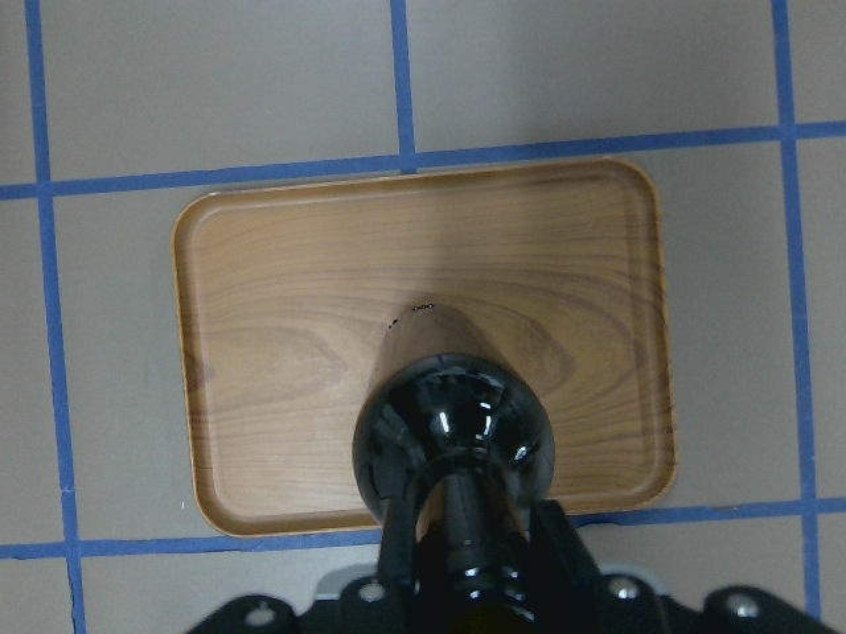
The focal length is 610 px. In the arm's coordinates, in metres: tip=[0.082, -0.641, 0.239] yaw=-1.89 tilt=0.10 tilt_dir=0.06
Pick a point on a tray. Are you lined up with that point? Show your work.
Tray: at (295, 276)
Spot straight below the gripper: (473, 538)
Offset right in the picture ≈ -0.107 m
Offset up in the picture ≈ 0.084 m
Picture right, in the arm's axes = (cos(yaw), sin(yaw)) = (cos(-1.89), sin(-1.89)) = (-0.314, -0.949)
Picture up, in the arm's axes = (-sin(yaw), cos(yaw)) = (0.949, -0.314)
Move = offset right × picture right + offset up × picture up = -0.107 × (-0.314, -0.949) + 0.084 × (0.949, -0.314) = (0.113, 0.075) m
New position = tip + move = (0.082, -0.641) + (0.113, 0.075) = (0.195, -0.566) m
Distance to move = √(0.113² + 0.075²) = 0.136 m
Lined up (within 0.02 m)? 0.136 ≥ 0.02, so no
